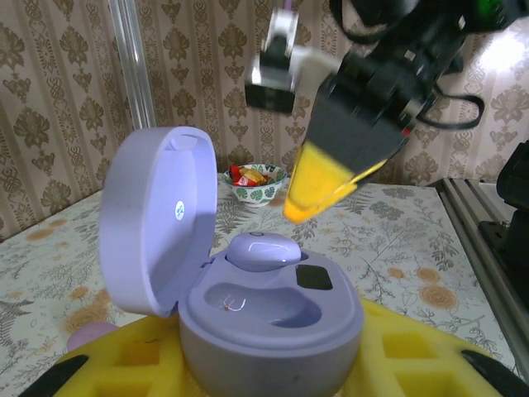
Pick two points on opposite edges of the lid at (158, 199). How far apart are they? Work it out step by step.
Physical size: about 3.5 cm
Opposite edges: (152, 315), (162, 127)
Apparent size = sqrt((162 - 152)^2 + (315 - 127)^2) = 188 px
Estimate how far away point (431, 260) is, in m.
0.434
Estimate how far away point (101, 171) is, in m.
0.736
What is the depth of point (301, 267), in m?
0.084
